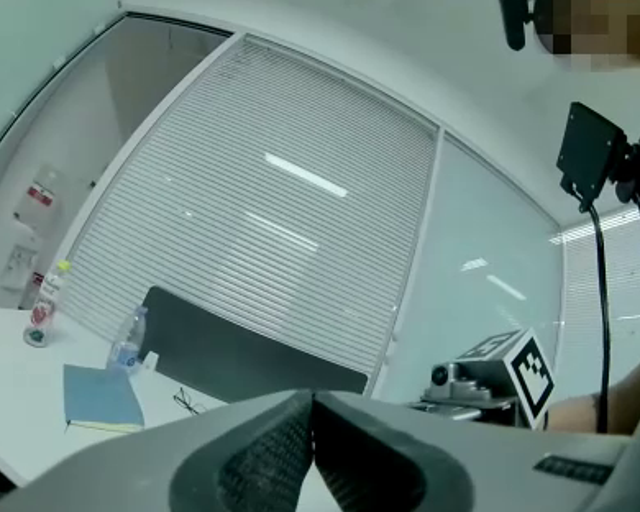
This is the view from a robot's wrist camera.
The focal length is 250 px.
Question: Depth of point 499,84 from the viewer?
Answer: about 1.508 m

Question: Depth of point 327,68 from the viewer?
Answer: about 1.193 m

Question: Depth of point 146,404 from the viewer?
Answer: about 0.446 m

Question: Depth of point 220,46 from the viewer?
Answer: about 1.047 m

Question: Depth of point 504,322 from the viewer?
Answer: about 1.111 m

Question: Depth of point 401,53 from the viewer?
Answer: about 1.380 m

